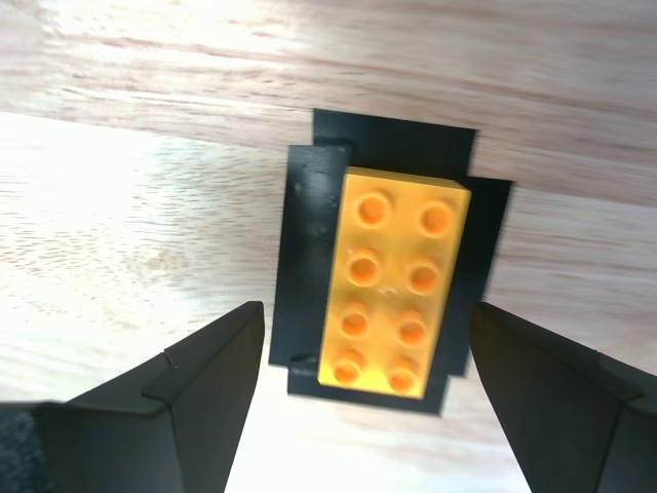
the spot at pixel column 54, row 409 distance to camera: 3.6 centimetres
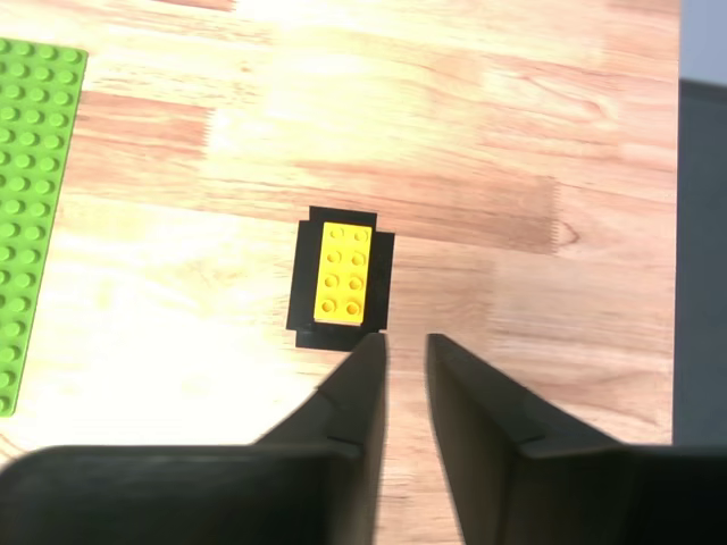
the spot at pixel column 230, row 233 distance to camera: 32.0 centimetres
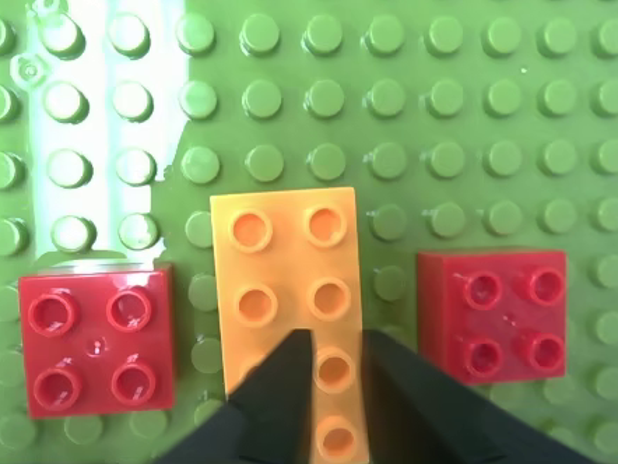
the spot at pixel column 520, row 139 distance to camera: 15.3 centimetres
